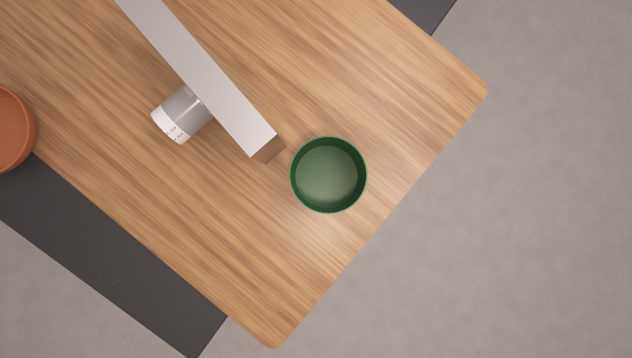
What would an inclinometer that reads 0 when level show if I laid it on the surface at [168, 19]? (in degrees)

0°

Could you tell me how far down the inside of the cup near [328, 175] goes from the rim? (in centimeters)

6.5 cm

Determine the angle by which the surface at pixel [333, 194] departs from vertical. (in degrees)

90°

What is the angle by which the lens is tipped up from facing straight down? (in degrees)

1°

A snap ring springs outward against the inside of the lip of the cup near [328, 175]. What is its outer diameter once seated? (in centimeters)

7.5 cm

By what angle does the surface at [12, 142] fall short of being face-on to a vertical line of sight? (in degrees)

0°

